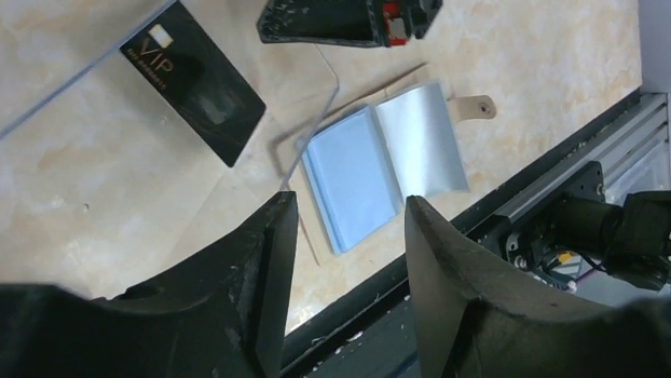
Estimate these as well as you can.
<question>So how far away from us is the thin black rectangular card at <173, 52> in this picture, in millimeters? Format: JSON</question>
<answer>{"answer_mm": 259}</answer>
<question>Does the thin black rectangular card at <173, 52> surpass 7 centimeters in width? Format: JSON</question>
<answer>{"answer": false}</answer>
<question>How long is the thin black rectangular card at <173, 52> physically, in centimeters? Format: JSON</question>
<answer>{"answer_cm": 8.4}</answer>
